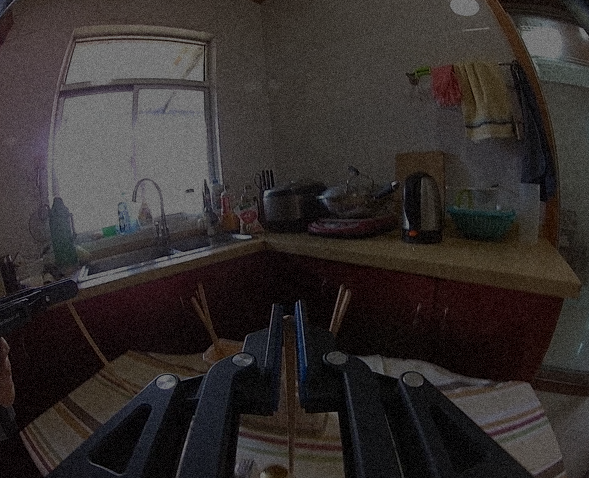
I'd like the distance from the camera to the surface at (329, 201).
Around 40.2 inches.

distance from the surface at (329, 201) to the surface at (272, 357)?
Around 38.3 inches.

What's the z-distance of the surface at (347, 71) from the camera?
Around 47.4 inches.

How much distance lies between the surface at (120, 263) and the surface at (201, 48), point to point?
Around 67.1 inches.

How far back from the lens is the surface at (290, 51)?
Around 58.3 inches.

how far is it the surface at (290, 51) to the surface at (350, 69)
Around 24.5 inches.

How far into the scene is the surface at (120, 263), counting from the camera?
Around 40.0 inches.

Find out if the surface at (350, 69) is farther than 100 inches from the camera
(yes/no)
No.

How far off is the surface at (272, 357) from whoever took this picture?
Around 3.3 inches.

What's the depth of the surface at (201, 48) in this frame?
Around 56.3 inches.

